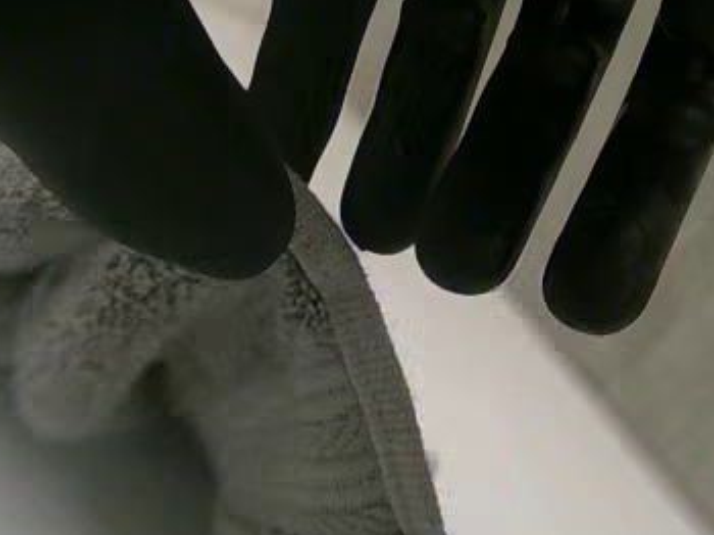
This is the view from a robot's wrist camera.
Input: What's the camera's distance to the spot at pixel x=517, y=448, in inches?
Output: It's 22.5 inches away.
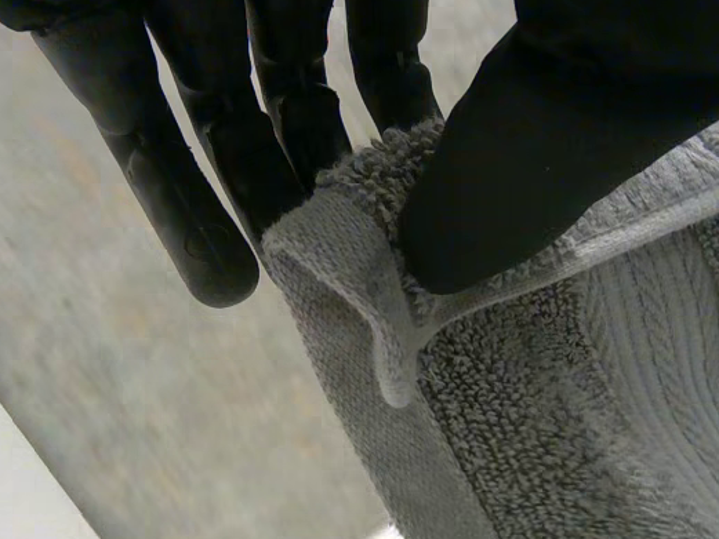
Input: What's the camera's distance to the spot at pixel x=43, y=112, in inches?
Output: It's 26.0 inches away.
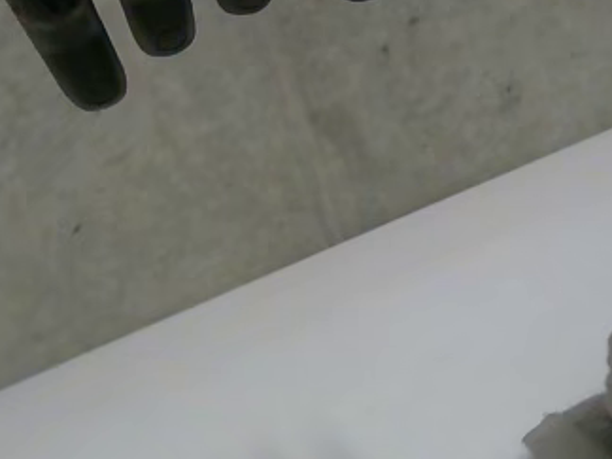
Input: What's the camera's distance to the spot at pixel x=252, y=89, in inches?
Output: It's 26.0 inches away.
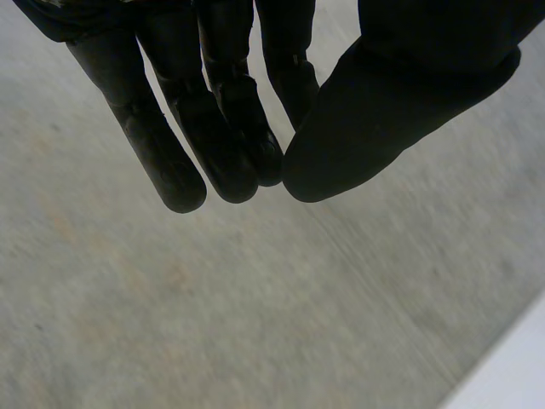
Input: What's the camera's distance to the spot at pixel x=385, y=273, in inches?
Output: It's 22.1 inches away.
